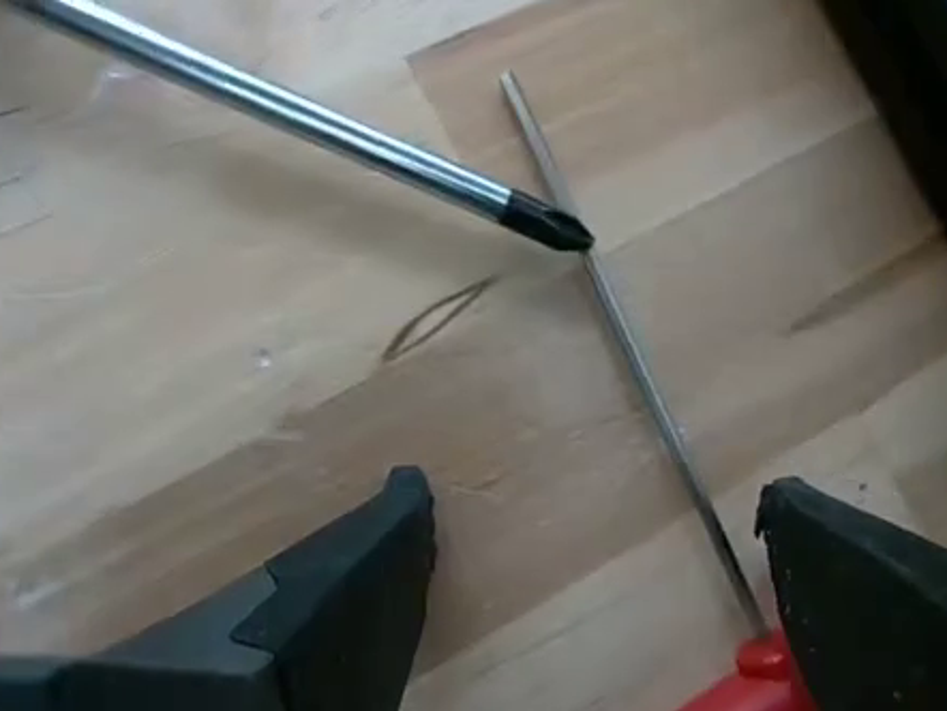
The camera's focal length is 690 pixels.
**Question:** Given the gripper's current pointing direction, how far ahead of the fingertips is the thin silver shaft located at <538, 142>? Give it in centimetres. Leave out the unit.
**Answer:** 1.5

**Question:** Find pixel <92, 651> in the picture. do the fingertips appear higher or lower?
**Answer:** higher

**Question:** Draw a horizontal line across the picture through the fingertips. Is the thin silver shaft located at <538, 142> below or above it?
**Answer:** above

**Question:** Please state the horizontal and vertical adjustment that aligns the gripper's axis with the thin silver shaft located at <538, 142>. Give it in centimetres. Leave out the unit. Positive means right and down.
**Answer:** (-0.9, -5.4)

